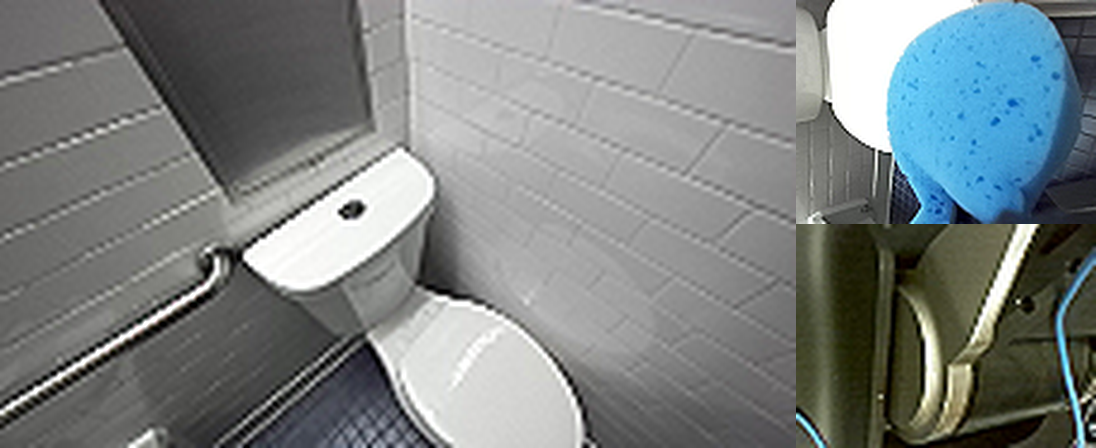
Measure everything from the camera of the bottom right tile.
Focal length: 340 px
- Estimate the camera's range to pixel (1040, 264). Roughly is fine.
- approximately 17 cm
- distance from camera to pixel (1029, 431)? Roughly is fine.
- approximately 36 cm
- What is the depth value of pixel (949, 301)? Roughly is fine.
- approximately 20 cm
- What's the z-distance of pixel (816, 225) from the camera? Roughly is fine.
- approximately 24 cm
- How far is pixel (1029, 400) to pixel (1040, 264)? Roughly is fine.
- approximately 12 cm
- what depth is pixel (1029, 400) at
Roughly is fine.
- approximately 25 cm
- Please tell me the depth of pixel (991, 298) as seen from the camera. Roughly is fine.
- approximately 18 cm
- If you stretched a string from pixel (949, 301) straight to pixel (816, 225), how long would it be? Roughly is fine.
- approximately 11 cm
